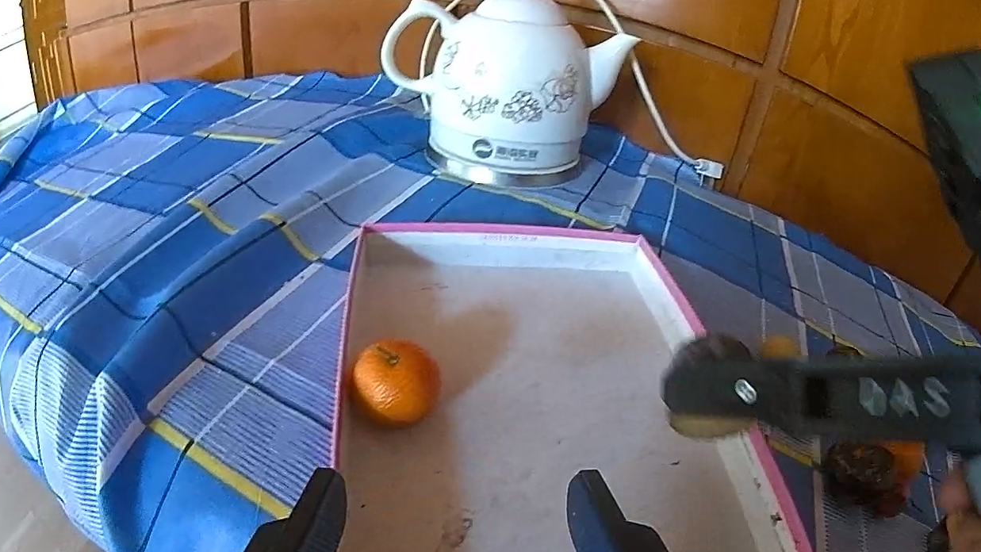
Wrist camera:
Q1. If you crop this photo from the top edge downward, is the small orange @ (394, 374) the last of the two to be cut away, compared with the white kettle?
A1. yes

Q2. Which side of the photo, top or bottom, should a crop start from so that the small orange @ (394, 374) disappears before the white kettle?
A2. bottom

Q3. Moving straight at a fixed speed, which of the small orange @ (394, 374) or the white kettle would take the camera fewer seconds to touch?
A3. the small orange

